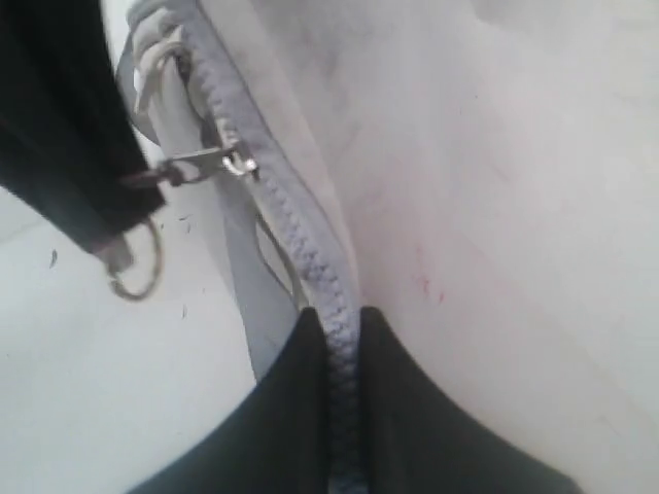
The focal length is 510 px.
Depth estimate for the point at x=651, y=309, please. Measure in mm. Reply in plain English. Relative to the camera, the point at x=651, y=309 sits at a depth of 261 mm.
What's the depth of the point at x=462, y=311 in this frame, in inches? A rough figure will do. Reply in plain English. The point at x=462, y=311 is at a depth of 11 in.
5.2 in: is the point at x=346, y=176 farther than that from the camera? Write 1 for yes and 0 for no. 1
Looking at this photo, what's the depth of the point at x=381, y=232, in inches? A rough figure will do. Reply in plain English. The point at x=381, y=232 appears at a camera distance of 11 in.
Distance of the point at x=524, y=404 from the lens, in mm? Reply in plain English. Relative to the camera, the point at x=524, y=404 sits at a depth of 257 mm.
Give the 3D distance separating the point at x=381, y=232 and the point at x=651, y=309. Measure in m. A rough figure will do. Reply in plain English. A straight line from the point at x=381, y=232 to the point at x=651, y=309 would be 0.14 m long.
